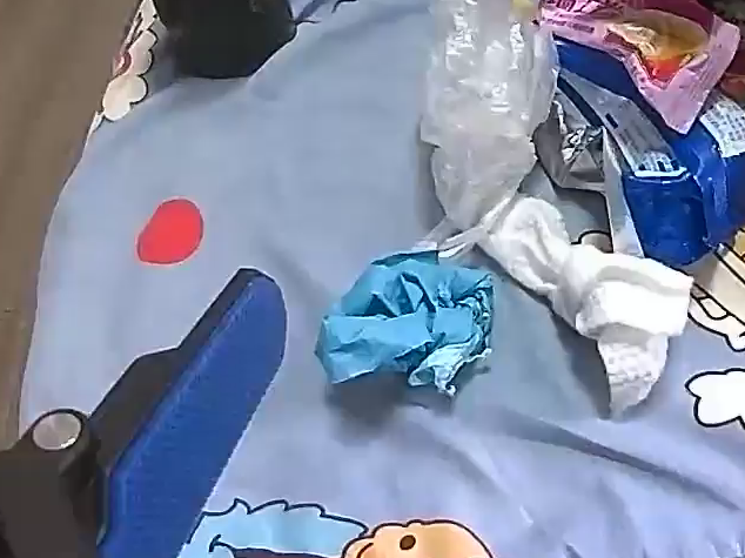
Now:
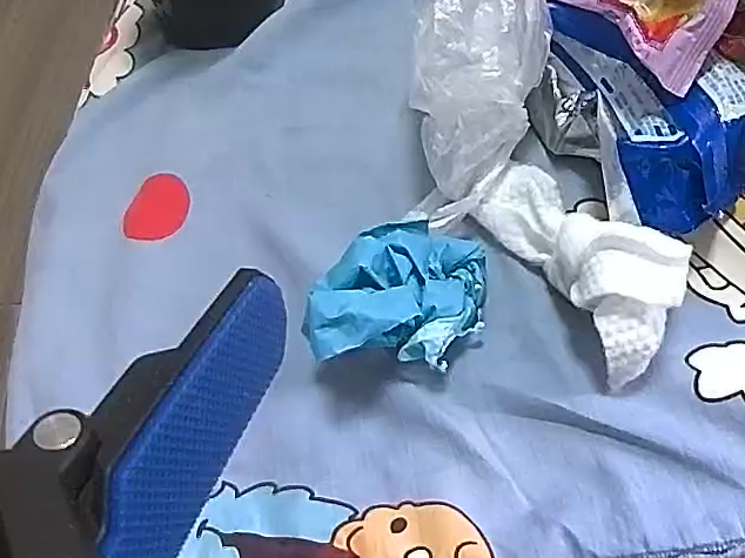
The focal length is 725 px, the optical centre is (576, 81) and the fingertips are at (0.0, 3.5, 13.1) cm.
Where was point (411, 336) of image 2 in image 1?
[421, 361]
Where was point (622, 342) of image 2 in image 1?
[624, 368]
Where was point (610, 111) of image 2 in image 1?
[615, 145]
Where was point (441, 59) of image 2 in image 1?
[452, 93]
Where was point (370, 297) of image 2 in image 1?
[383, 324]
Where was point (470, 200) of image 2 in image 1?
[478, 230]
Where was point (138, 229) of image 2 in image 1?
[152, 252]
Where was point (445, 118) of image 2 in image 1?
[455, 150]
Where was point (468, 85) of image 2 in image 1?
[478, 119]
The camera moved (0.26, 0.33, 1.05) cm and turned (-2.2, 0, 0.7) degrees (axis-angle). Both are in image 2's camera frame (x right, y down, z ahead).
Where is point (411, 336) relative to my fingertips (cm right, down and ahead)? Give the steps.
Same point in image 1: (421, 361)
Lens distortion: large, but it has little effect on this depth
With the camera's turn undone = (421, 361) rotated by (2.2, 0, -0.7) degrees = (426, 331)
Shift in x = 426 - 411 = 15 px
Pixels from centre = 426 - 576 = -150 px
Depth = (focal length * move right - pixels from centre * move ahead) / shift = (725 * 0.26 - (-150) * 1.05) / 15 = (188.5 - (-157.5)) / 15 = 346 / 15 = 23.1 cm
Right of the camera ≈ -5.6 cm
Down from the camera ≈ 8.7 cm
Offset = (right, down, depth) - fingertips = (-5.6, 8.7, 23.1) - (0.0, 3.5, 13.1) = (-5.6, 5.2, 10.0) cm
Between the fingers? no
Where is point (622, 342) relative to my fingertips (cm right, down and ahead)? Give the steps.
Same point in image 1: (624, 368)
Lens distortion: too large to triangulate
Depth ≈ 22.9 cm
Right of the camera ≈ 1.5 cm
Down from the camera ≈ 8.7 cm
Offset = (right, down, depth) - fingertips = (1.5, 8.7, 22.9) - (0.0, 3.5, 13.1) = (1.5, 5.2, 9.8) cm
Between the fingers? no
